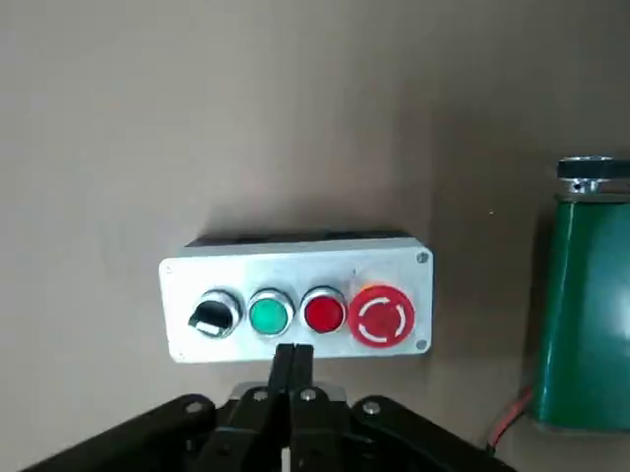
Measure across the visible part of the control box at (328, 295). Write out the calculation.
Real size ≈ 16.9 cm
Edge pixels: (162, 301), (432, 292)
Size in the image = √((432 − 162)² + (301 − 292)²) = 270 px
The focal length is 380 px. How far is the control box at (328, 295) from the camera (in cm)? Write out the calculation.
Distance = focal length × real size ÷ size in the image = 380 × 16.9 ÷ 270 = 23.8 cm
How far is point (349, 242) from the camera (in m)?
0.254
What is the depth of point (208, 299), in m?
0.230
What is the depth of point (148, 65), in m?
0.276
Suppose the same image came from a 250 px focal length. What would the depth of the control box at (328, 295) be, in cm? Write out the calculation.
Distance = focal length × real size ÷ size in the image = 250 × 16.9 ÷ 270 = 15.6 cm
